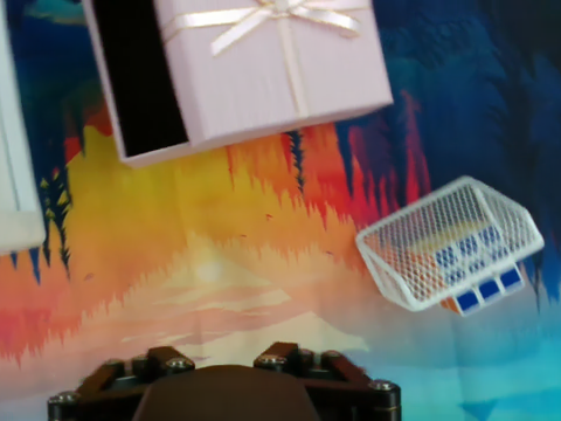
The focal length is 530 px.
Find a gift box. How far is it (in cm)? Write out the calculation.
Location: (229, 71)
Edges: (103, 85), (374, 23)
Span in the image = √((374 − 103)² + (85 − 23)²) = 278 px
Real span ≈ 20.2 cm
Distance from the camera = focal length × real span ÷ span in the image = 530 × 20.2 ÷ 278 = 38.5 cm
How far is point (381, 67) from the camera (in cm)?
38.9
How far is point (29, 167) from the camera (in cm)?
43.4
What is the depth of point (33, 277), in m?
0.438
